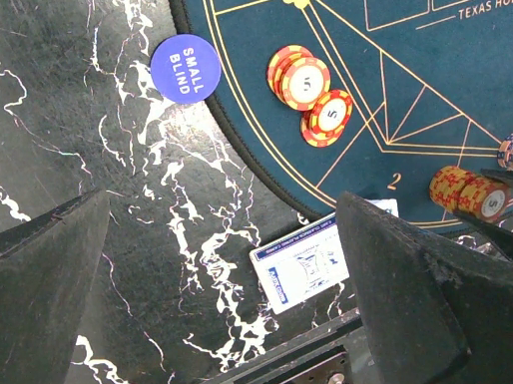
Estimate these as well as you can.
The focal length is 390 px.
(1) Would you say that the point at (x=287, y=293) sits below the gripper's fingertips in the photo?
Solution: Yep.
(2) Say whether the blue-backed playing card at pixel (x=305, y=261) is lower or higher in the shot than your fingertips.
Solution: Lower.
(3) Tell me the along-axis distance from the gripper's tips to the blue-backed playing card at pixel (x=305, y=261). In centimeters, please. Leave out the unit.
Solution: 6.4
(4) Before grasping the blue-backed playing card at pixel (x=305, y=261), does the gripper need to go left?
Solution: Nope.
